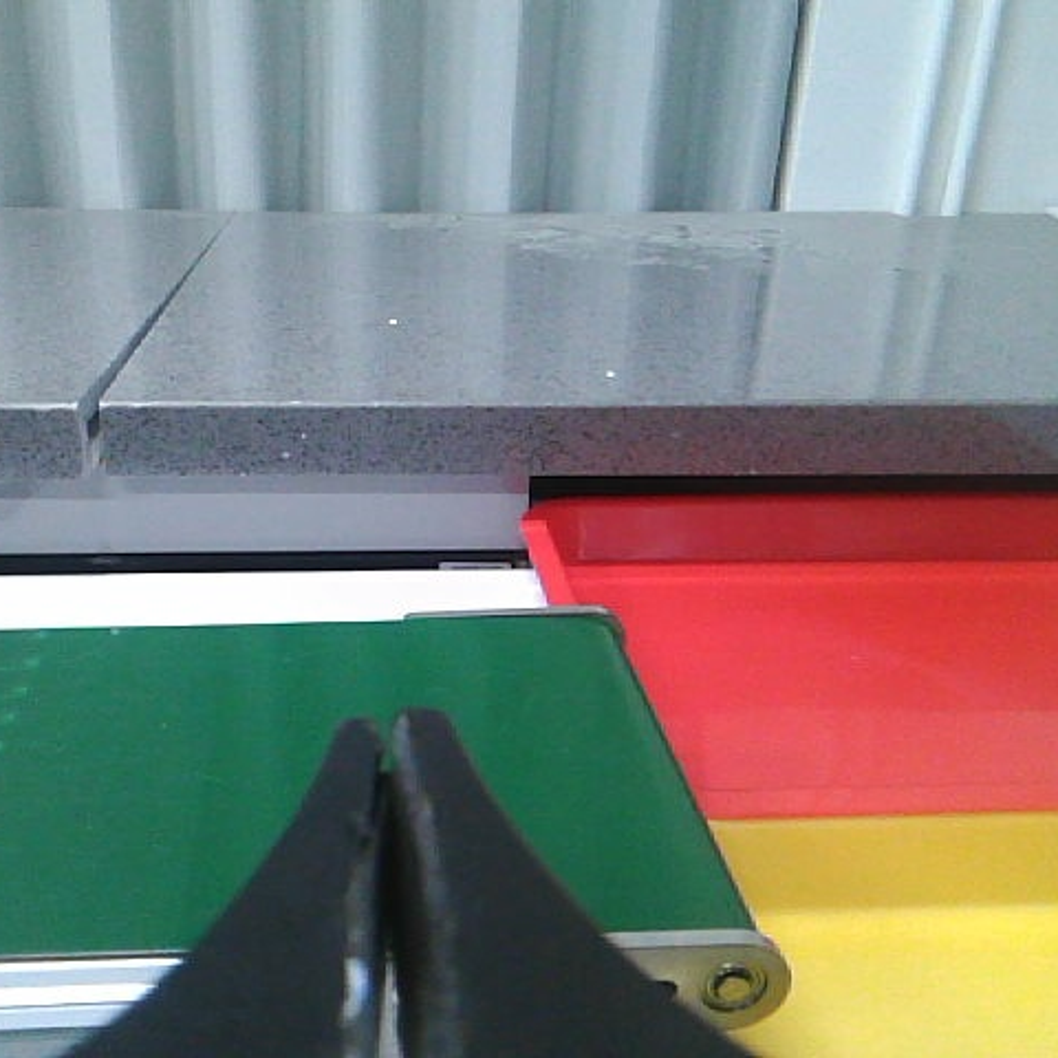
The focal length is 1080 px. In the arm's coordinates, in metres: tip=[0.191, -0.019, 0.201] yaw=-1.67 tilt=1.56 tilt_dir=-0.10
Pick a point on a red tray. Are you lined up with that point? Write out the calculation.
Red tray: at (849, 655)
Where the gripper would land, going straight down: below the image
Offset right in the image ≈ 0.200 m
Offset up in the image ≈ 0.340 m
Image right, in the arm's axes = (cos(yaw), sin(yaw)) = (cos(-1.67), sin(-1.67)) = (-0.099, -0.995)
Image up, in the arm's axes = (-sin(yaw), cos(yaw)) = (0.995, -0.099)
Move = offset right * image right + offset up * image up = 0.200 * (-0.099, -0.995) + 0.340 * (0.995, -0.099) = (0.319, -0.233) m
Goal = tip + move = (0.191, -0.019) + (0.319, -0.233) = (0.510, -0.252) m
Length of the move = sqrt(0.319^2 + (-0.233)^2) = 0.395 m
Lined up (within 0.02 m)? 0.395 >= 0.02, so no
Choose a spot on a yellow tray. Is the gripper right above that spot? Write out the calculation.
Yellow tray: at (937, 935)
Where the gripper would land, going straight down: below the image
Offset right in the image ≈ 0.166 m
Offset up in the image ≈ 0.175 m
Image right, in the arm's axes = (cos(yaw), sin(yaw)) = (cos(-1.67), sin(-1.67)) = (-0.099, -0.995)
Image up, in the arm's axes = (-sin(yaw), cos(yaw)) = (0.995, -0.099)
Move = offset right * image right + offset up * image up = 0.166 * (-0.099, -0.995) + 0.175 * (0.995, -0.099) = (0.158, -0.182) m
Goal = tip + move = (0.191, -0.019) + (0.158, -0.182) = (0.349, -0.201) m
Length of the move = sqrt(0.158^2 + (-0.182)^2) = 0.241 m
Lined up (within 0.02 m)? 0.241 >= 0.02, so no
